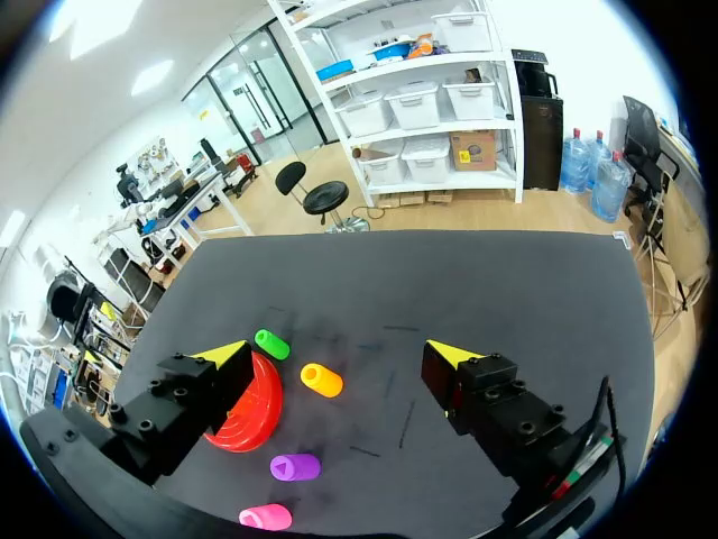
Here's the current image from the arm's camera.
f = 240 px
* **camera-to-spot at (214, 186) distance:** 174 centimetres
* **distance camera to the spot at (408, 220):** 154 centimetres
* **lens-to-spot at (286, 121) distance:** 332 centimetres
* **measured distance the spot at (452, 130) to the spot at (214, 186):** 184 centimetres
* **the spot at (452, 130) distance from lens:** 108 centimetres
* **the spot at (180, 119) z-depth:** 312 centimetres
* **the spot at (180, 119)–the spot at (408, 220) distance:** 466 centimetres
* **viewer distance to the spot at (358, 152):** 147 centimetres
